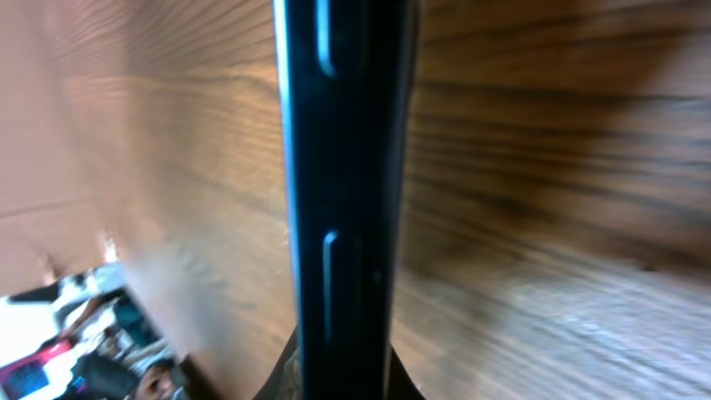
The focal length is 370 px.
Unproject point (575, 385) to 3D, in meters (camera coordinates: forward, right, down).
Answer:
(0.106, 0.064, 0.054)

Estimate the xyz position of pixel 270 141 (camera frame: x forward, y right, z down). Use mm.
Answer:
(188, -44, -30)

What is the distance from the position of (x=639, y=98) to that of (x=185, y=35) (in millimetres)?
237

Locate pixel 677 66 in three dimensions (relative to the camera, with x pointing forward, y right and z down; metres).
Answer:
(0.072, 0.064, -0.026)

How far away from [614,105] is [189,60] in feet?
0.765

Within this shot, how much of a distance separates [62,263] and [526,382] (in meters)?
0.875

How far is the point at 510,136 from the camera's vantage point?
0.099 metres

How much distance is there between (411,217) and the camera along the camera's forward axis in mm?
134

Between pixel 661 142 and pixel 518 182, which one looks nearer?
pixel 661 142

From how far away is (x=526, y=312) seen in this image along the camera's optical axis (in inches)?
4.37

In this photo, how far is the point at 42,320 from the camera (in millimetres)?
3073

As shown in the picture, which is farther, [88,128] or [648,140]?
[88,128]

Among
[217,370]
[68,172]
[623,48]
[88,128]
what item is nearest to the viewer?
[623,48]

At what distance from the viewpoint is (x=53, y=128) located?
0.676 m

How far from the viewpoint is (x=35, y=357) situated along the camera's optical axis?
222.5cm

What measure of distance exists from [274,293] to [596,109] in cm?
20.4

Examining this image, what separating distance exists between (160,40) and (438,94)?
233mm

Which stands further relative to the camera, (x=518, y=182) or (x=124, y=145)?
(x=124, y=145)

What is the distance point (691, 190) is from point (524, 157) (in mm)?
35

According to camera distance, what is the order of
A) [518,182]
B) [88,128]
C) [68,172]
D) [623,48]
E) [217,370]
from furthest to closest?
[68,172] > [88,128] > [217,370] > [518,182] > [623,48]

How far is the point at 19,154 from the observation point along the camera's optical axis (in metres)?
0.659

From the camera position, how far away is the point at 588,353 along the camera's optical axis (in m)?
0.101

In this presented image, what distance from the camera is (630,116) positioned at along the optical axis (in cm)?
8.0
